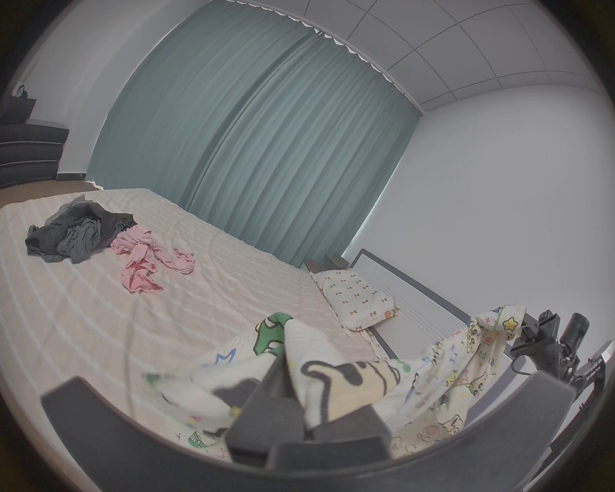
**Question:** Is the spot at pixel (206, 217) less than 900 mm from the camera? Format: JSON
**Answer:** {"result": false}

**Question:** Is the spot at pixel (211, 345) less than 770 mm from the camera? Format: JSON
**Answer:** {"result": true}

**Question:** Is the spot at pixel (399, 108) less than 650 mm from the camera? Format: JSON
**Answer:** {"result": false}

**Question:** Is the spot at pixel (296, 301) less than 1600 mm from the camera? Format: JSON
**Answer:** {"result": true}

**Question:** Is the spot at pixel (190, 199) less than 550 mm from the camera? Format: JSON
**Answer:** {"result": false}

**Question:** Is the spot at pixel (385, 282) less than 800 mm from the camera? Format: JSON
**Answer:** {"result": false}

